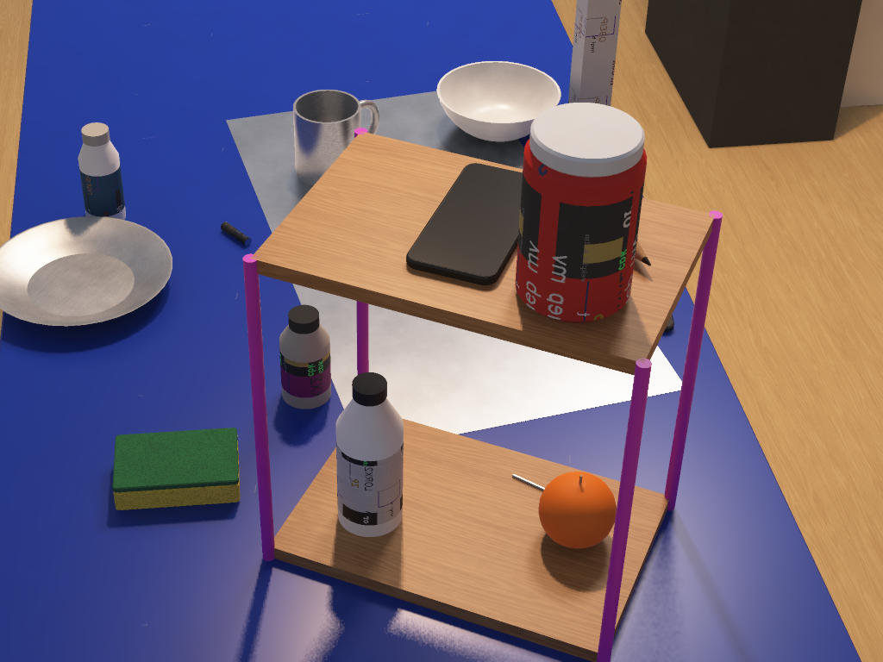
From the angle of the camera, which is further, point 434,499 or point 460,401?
point 460,401

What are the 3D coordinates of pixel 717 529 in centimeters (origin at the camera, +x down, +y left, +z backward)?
(18.4, -25.5, -145.0)

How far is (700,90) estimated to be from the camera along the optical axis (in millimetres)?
3510

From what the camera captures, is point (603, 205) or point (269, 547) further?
point (269, 547)

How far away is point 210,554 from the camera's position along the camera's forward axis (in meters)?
1.409

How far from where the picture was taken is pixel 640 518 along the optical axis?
1439 millimetres

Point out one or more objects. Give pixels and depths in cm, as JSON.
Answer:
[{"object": "plate", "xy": [81, 271], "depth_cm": 173.3}, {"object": "bowl", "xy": [497, 98], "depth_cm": 203.6}]

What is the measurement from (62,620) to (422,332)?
0.509 m

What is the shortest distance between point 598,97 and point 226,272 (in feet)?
1.797

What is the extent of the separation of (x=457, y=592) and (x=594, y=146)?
46.5 cm

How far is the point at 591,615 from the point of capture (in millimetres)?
1346

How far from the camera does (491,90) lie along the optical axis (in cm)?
203.6

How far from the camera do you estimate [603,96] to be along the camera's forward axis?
198.2 centimetres

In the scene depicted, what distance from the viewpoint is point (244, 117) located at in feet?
6.585

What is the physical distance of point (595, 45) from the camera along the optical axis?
193.2cm

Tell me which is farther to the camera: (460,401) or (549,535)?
(460,401)

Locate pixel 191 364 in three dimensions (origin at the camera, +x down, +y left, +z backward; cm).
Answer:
(3.4, 25.8, -161.8)

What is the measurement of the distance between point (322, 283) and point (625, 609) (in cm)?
41.6
